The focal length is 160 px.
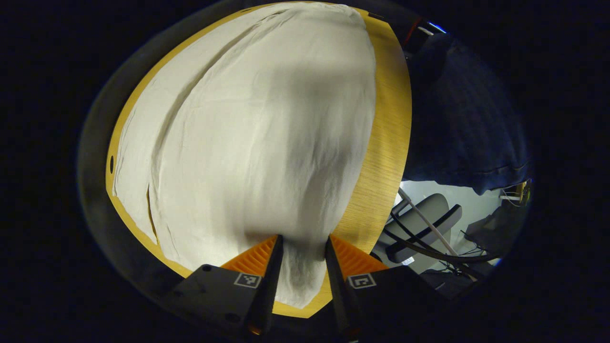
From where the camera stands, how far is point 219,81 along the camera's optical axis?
14.2cm

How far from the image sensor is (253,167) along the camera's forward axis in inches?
5.72

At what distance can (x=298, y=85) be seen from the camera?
143mm

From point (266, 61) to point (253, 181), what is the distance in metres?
0.175

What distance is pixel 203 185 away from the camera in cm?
14.8

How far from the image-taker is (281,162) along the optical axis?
14.4 centimetres

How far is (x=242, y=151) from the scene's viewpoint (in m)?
0.146

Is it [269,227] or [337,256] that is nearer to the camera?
[337,256]

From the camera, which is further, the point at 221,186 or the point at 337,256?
the point at 221,186

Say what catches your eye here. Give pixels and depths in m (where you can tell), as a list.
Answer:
- wooden bench (388, 143): 0.149 m
- grey chair (418, 222)

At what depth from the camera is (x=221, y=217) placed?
149 mm

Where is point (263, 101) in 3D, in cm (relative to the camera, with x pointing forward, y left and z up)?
(14.4, 4.4, 9.1)

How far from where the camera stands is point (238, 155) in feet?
0.479

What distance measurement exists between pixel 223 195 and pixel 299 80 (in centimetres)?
16.9

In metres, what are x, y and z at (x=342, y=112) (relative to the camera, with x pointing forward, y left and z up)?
(0.142, -0.039, 0.073)

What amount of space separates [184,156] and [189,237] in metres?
0.125

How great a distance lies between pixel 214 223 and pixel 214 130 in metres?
0.123
